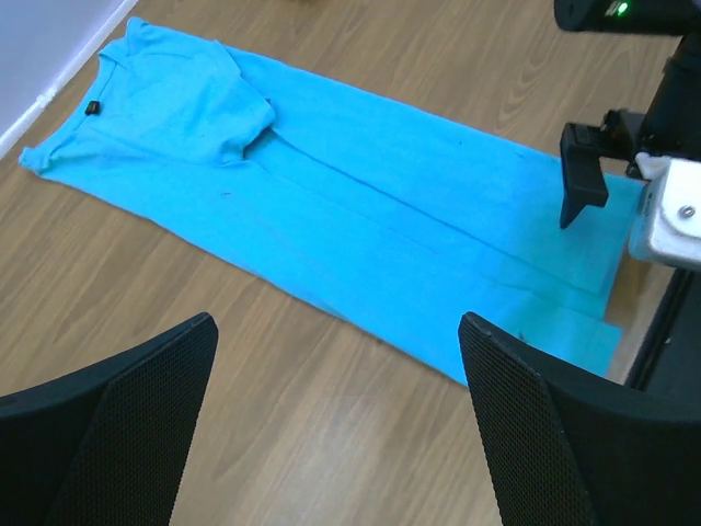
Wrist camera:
### Pick the nearer of the surface at (14, 342) and the surface at (627, 491). Tell me briefly.
The surface at (627, 491), by the look of it.

### How far does the surface at (46, 350) sit from the surface at (627, 491)? Tell me briefly.
0.505 m

### Please tell me the depth of the surface at (576, 494) as seen from the camera. Tell me briefly.
Around 0.072 m.

### So which is further, the surface at (249, 158) or the surface at (508, 391)? Answer in a sentence.
The more distant is the surface at (249, 158).

### What's the distance to the surface at (576, 50) from the camera position? Tell me briefly.
Estimated at 0.438 m.

